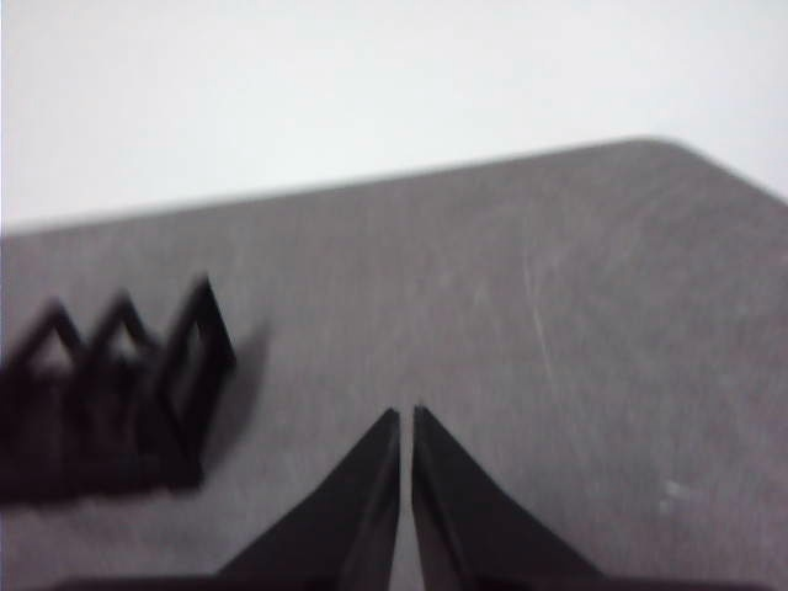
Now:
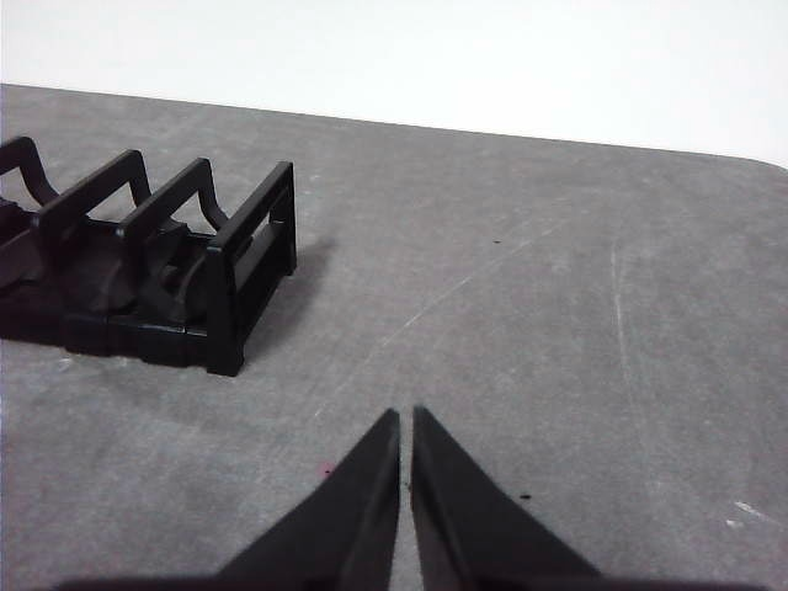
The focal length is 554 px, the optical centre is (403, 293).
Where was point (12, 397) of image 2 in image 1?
out of view
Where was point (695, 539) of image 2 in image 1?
[634, 530]
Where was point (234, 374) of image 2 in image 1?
[196, 486]
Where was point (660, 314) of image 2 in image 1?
[575, 319]
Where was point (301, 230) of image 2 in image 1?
[234, 324]
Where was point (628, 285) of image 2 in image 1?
[543, 297]
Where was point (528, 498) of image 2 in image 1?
hidden
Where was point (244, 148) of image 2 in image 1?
[165, 250]
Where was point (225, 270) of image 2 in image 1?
[159, 400]
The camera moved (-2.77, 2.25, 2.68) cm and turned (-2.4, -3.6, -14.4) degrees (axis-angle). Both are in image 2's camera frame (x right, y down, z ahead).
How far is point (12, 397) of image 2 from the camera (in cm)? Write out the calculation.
In image 1: out of view, so can't triangulate
Depth ≈ 27.2 cm
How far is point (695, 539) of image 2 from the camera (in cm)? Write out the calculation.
In image 1: (634, 530)
Lens distortion: small
With the camera's turn undone = (634, 530) rotated by (2.4, 3.6, 14.4) degrees = (606, 563)
Parallax in x = 606 - 695 = -89 px
Pixels from centre = 606 - 403 = 203 px
Depth = (focal length * move right - pixels from centre * move ahead) / parallax = (554 * (-2.77) - 203 * 2.68) / (-89) = (-1534.58 - 544.04) / (-89) = -2078.62 / (-89) = 23.4 cm
